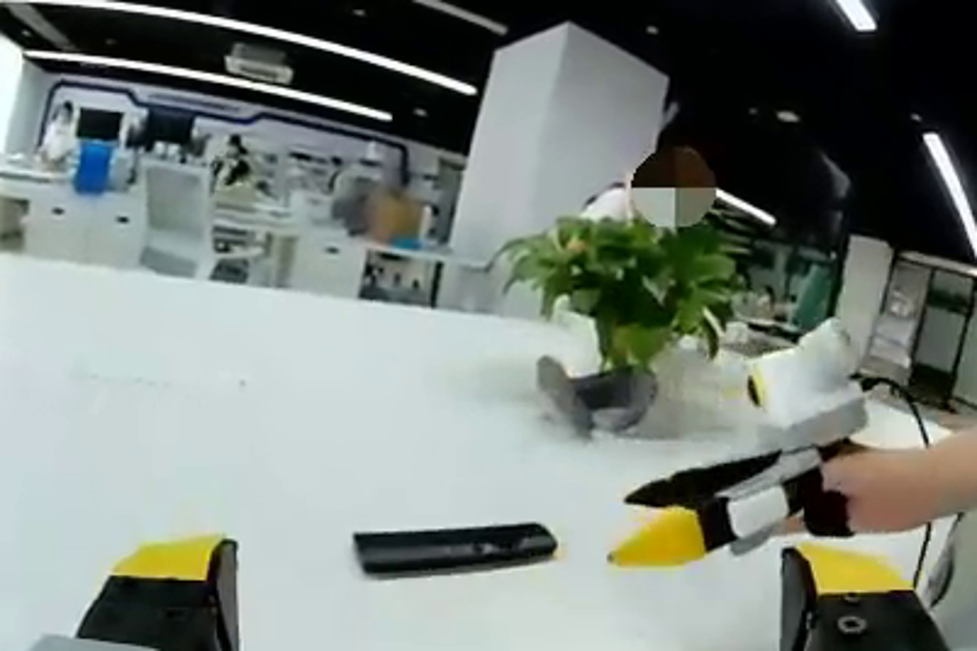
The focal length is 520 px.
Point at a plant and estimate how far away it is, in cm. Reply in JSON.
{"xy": [649, 284], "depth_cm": 66.5}
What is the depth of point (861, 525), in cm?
24.0
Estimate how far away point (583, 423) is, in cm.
62.4
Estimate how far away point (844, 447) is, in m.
0.258
